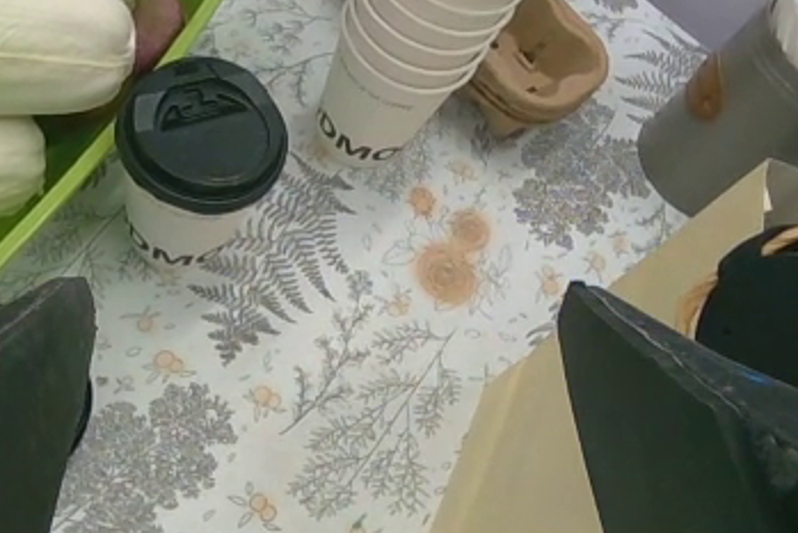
[request] With col = int(2 * x / width), which index would the black lid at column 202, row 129 get, column 1 or column 0?
A: column 0 B: column 1
[reply] A
[request] To line up the gripper with the black lid, which way, right or left, should the gripper be moved in the camera's view?
A: left B: right
[reply] A
